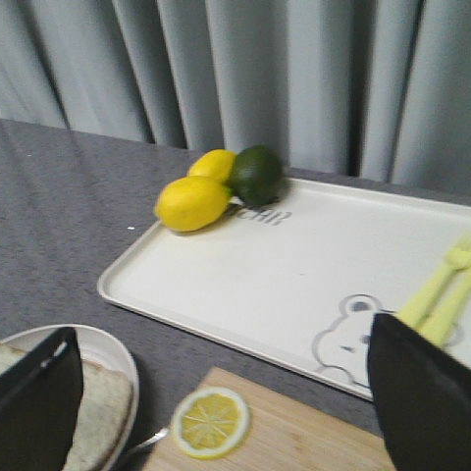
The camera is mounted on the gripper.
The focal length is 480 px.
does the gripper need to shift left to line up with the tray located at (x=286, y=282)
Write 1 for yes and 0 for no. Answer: 0
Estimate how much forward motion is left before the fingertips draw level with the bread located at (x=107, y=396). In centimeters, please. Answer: 20.5 cm
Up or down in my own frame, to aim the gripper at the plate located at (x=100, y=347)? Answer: Down
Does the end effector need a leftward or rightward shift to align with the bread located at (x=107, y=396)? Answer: Left
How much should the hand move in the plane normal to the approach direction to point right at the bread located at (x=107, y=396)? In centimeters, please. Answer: Left by 9.0 cm, then down by 18.5 cm
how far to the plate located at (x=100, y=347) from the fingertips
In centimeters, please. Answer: 36.0 cm
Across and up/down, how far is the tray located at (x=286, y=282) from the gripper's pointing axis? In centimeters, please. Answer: Right by 6.4 cm, then down by 16.1 cm
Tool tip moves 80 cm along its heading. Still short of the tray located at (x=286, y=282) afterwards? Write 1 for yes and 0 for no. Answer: 0
